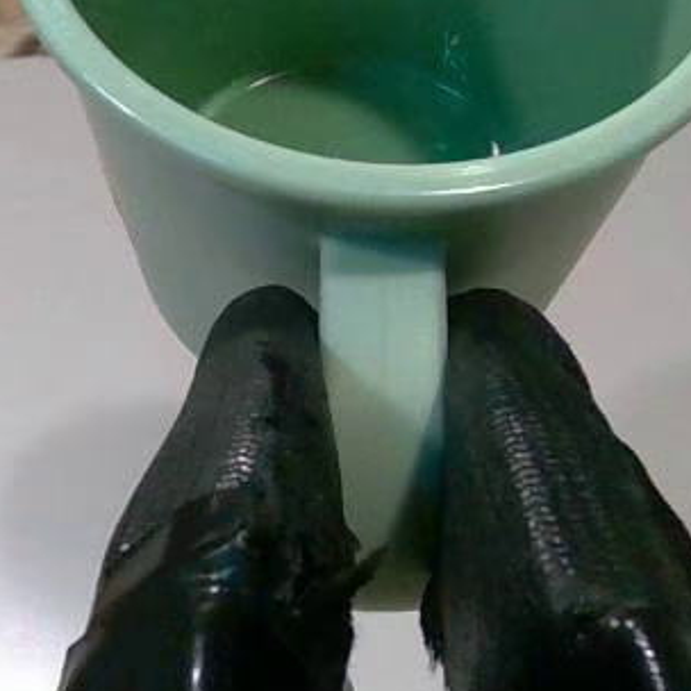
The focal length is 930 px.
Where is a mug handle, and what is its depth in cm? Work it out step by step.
Position in the image: (383, 285)
Endpoints: (383, 237), (383, 608)
Size in pixels = 608 − 237 = 371 px
True size ≈ 3.3 cm
Distance from the camera = focal length × true size / size in pixels = 930 × 3.3 / 371 = 8.3 cm
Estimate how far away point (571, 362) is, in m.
0.079
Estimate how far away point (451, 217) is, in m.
0.078
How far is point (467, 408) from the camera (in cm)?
7.4
